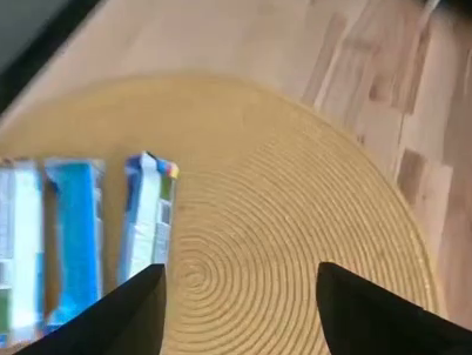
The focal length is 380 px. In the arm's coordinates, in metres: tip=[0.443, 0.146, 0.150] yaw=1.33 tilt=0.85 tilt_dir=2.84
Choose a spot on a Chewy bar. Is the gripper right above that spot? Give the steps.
Chewy bar: pixel (150, 171)
Where the gripper would land: (202, 353)
Error right in the picture ≈ -0.040 m
Error up in the picture ≈ 0.125 m
Picture right, in the arm's axes = (cos(yaw), sin(yaw)) = (cos(1.33), sin(1.33)) = (0.238, 0.971)
Picture up, in the arm's axes = (-sin(yaw), cos(yaw)) = (-0.971, 0.238)
Move = error right × picture right + error up × picture up = -0.040 × (0.238, 0.971) + 0.125 × (-0.971, 0.238) = (-0.131, -0.009) m
New position = tip + move = (0.443, 0.146) + (-0.131, -0.009) = (0.312, 0.137) m
Length of the move = √((-0.131)² + (-0.009)²) = 0.131 m
Lined up (within 0.02 m)? 0.131 ≥ 0.02, so no
